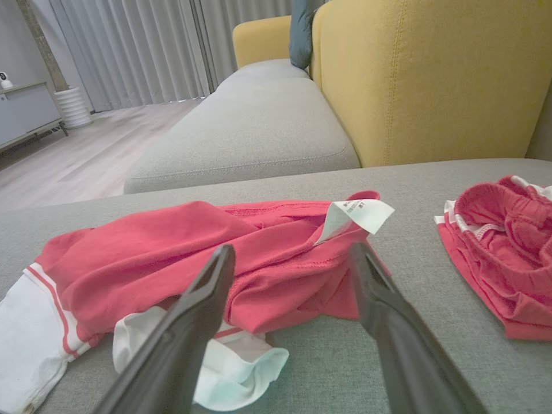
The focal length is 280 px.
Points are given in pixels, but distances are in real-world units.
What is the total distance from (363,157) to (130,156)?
180.7cm

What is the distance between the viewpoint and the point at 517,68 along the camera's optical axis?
456 mm

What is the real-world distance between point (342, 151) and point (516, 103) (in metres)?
0.33

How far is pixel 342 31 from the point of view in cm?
81.8

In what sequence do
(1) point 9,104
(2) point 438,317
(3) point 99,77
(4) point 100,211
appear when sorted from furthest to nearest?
(3) point 99,77
(1) point 9,104
(4) point 100,211
(2) point 438,317

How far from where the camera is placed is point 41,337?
0.756ft

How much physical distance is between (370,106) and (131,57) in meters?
3.84

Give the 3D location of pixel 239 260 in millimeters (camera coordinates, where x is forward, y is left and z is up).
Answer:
(179, 23, -34)

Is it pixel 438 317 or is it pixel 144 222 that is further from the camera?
pixel 144 222

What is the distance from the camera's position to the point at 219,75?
3589mm

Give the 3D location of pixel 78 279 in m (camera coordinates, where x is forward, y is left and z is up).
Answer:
(0.197, 0.138, -0.050)

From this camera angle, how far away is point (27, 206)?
1.48 metres

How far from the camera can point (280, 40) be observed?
2.54 m

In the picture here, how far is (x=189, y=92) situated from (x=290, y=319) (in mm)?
3970

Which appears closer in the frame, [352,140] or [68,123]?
[352,140]

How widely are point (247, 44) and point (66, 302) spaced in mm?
2851

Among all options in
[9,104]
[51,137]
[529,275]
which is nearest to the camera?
[529,275]

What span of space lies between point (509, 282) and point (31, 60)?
405.5 centimetres

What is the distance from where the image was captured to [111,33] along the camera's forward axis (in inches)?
134.31

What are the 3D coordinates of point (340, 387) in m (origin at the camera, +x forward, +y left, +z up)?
(0.167, -0.041, -0.114)

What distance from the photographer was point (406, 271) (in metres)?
0.23

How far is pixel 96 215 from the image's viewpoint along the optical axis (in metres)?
0.42
